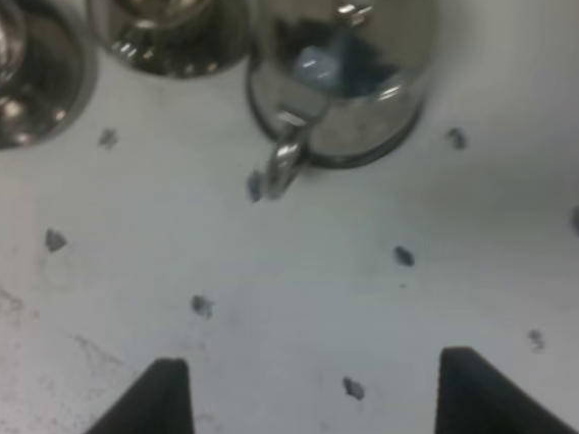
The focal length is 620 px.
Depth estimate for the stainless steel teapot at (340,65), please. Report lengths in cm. 24 cm
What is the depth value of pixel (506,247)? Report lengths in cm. 32 cm
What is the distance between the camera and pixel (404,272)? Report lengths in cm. 32 cm
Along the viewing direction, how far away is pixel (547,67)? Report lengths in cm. 34 cm
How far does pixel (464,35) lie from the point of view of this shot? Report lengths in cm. 34 cm
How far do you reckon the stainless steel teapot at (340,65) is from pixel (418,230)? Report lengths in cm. 12 cm
